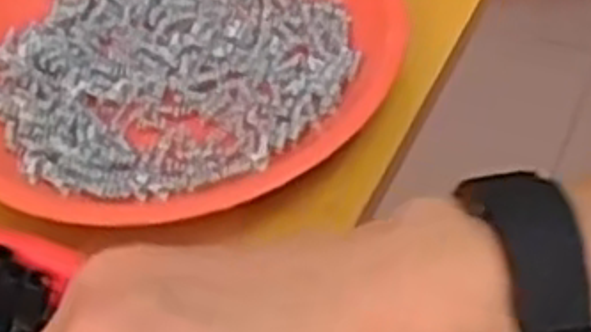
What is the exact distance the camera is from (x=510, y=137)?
1227 millimetres

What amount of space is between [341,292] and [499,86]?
0.981 meters

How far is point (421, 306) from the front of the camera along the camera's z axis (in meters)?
0.293

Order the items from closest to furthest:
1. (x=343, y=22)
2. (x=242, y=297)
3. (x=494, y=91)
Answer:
1. (x=242, y=297)
2. (x=343, y=22)
3. (x=494, y=91)

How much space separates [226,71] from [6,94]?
92 mm

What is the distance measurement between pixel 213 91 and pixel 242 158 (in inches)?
1.54

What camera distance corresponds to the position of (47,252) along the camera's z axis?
0.412m

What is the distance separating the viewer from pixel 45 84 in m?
0.500

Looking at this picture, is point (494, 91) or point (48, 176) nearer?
point (48, 176)

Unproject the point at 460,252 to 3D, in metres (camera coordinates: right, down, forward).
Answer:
(0.043, 0.023, 0.299)

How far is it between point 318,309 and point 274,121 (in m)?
0.188

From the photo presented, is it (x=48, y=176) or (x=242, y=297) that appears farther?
(x=48, y=176)

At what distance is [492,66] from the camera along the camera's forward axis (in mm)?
1249

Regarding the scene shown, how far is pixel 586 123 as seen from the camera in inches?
44.77

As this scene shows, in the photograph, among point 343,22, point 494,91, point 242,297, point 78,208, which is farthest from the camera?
point 494,91

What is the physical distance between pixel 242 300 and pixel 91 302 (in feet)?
0.121

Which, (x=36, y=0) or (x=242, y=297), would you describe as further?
(x=36, y=0)

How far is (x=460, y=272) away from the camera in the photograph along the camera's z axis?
0.970ft

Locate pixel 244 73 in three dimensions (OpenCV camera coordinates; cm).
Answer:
(-2.2, -4.0, 49.3)

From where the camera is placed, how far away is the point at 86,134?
47.7 cm

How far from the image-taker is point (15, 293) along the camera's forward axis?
0.402 meters

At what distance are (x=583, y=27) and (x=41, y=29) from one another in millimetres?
859

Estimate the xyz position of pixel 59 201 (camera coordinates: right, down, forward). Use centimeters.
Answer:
(-8.8, 1.3, 44.0)
